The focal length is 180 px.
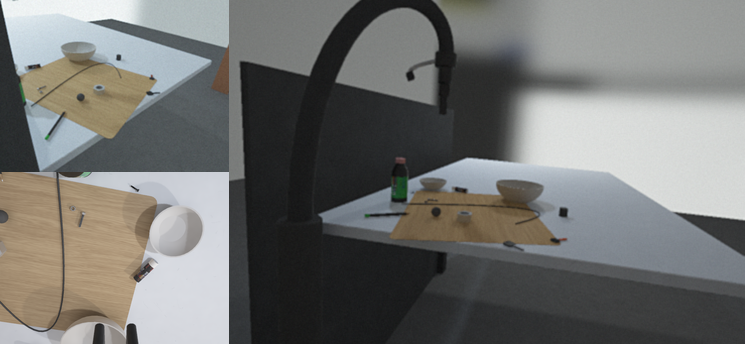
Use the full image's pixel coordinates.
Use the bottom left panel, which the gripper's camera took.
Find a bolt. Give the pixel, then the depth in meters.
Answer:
[82,218], 0.382 meters

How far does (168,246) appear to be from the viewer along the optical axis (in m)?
0.398

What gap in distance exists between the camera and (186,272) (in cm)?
43.7

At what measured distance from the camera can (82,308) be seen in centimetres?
48.4

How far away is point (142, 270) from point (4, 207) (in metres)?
0.330

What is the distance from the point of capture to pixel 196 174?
0.351 meters

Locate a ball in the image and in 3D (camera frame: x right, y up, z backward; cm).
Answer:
(0,216), at (-22.9, 8.3, -36.3)

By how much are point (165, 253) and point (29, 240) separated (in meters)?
0.305

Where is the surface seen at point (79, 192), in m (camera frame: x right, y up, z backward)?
(-0.072, 0.132, -0.366)

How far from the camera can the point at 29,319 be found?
0.502 meters

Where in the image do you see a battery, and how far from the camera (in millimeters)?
[145,270], 416 millimeters

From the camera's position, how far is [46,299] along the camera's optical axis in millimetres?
474

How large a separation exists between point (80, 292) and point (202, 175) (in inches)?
14.82

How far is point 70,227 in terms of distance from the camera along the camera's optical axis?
39.5cm

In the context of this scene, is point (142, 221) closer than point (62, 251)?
Yes

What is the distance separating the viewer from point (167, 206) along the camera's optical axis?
376mm

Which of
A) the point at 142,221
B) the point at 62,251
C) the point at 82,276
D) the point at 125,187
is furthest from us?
the point at 82,276

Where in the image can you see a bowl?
[176,231]

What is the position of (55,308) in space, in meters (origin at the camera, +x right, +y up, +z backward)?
(-0.157, -0.136, -0.486)

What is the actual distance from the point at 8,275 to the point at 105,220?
279mm

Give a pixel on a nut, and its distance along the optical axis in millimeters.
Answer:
(74, 207), 373 millimeters

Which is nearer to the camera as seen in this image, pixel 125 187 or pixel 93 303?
pixel 125 187
